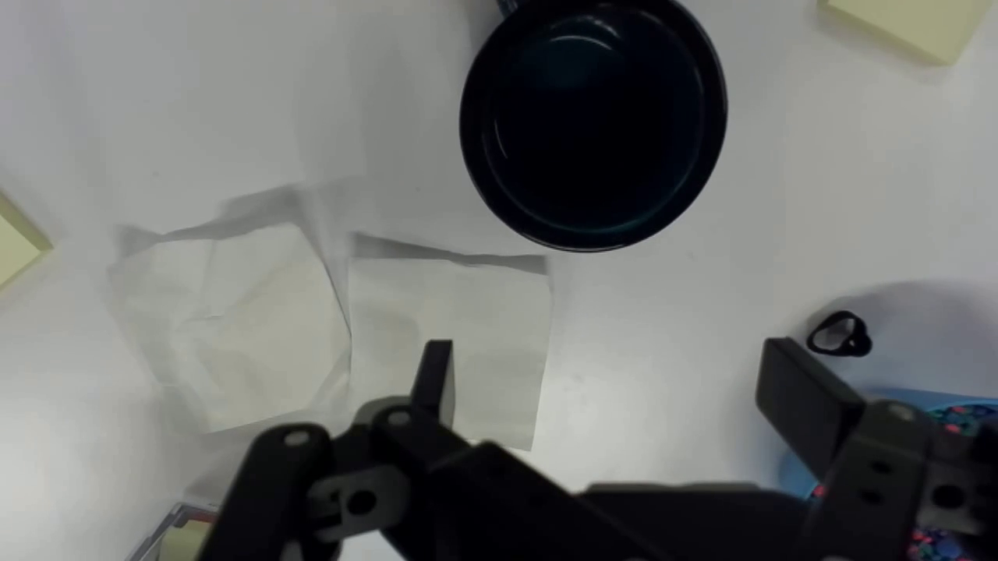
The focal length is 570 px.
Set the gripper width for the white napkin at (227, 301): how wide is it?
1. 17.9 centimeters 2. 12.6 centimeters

2

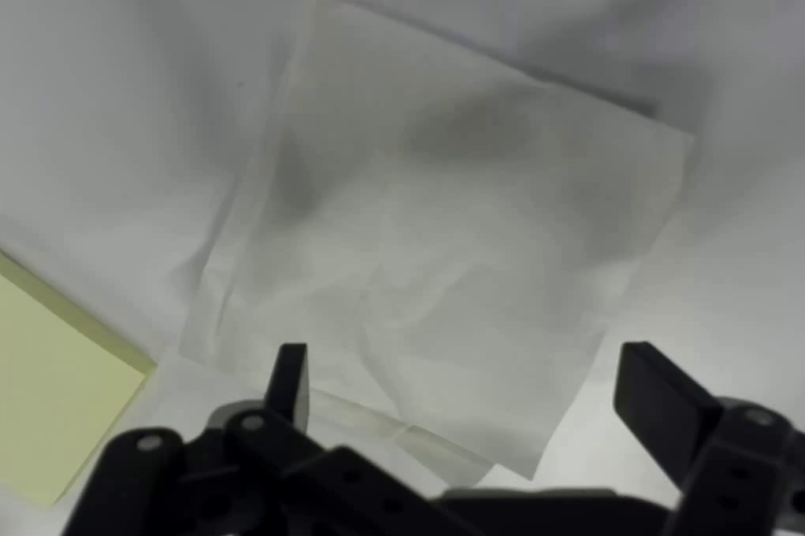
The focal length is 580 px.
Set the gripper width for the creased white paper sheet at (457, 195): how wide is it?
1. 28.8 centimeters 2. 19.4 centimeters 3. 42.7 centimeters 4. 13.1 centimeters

4

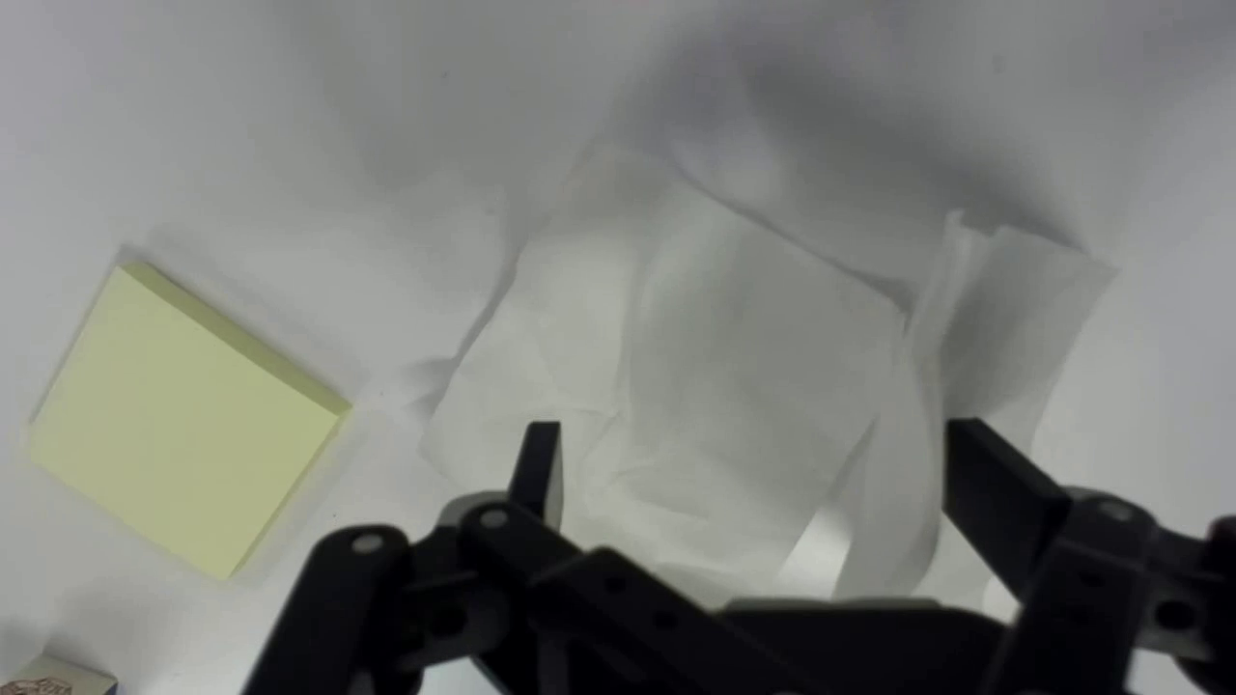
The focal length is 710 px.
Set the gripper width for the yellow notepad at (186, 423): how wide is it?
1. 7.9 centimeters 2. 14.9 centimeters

1

